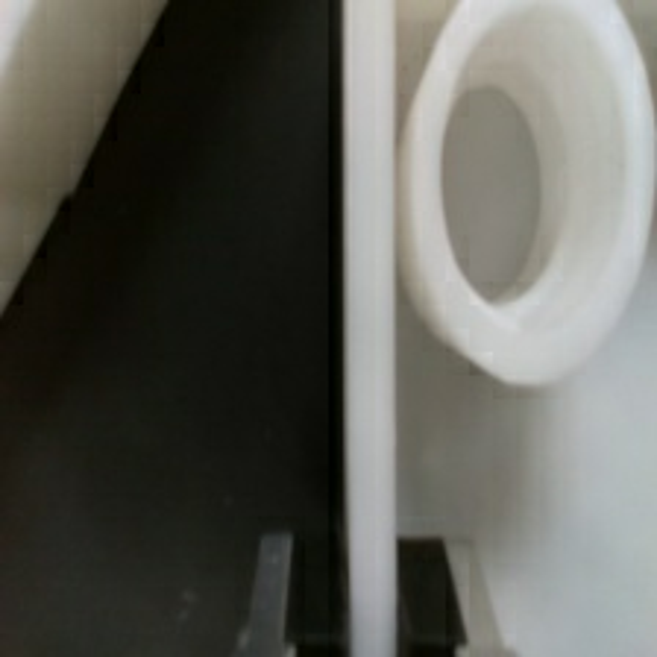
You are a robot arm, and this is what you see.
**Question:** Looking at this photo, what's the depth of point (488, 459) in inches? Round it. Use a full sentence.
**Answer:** Relative to the camera, point (488, 459) sits at a depth of 5 inches.

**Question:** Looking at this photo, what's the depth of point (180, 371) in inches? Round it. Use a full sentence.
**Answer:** Relative to the camera, point (180, 371) sits at a depth of 4 inches.

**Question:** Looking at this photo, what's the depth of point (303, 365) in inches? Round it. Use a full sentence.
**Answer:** Relative to the camera, point (303, 365) sits at a depth of 4 inches.

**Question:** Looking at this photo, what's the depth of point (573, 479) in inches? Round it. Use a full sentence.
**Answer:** Relative to the camera, point (573, 479) sits at a depth of 5 inches.

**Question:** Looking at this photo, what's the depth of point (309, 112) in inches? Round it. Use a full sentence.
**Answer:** Relative to the camera, point (309, 112) sits at a depth of 4 inches.

